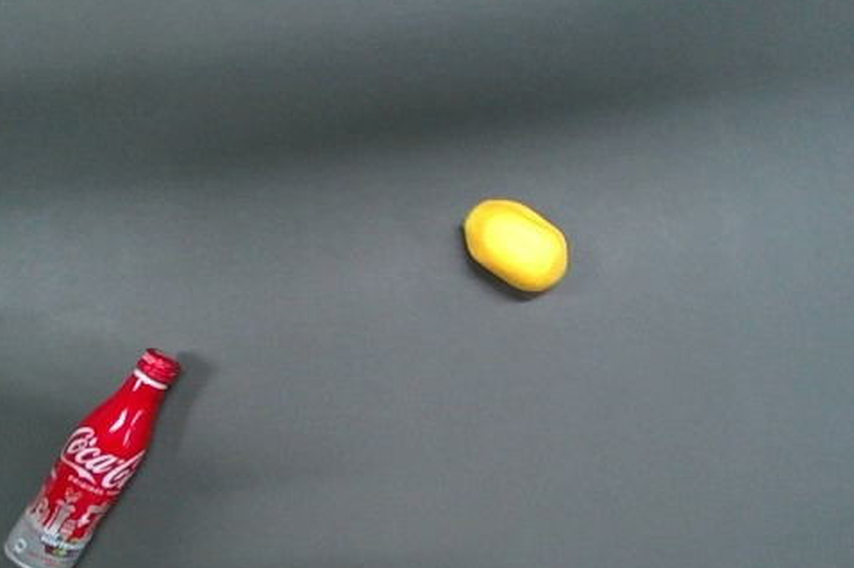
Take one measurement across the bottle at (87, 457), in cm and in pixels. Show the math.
Physical span ≈ 5.3 cm
Endpoints: (66, 443), (126, 482)
Span in the image = √((126 − 66)² + (482 − 443)²) = 72 px
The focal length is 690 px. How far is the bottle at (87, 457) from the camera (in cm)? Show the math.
Distance from the camera = focal length × physical span ÷ span in the image = 690 × 5.3 ÷ 72 = 50.8 cm
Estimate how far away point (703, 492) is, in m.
0.551
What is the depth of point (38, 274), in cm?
56.0
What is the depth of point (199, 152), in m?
0.554
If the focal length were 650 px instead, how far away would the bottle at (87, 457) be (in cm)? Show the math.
Distance from the camera = focal length × physical span ÷ span in the image = 650 × 5.3 ÷ 72 = 47.8 cm
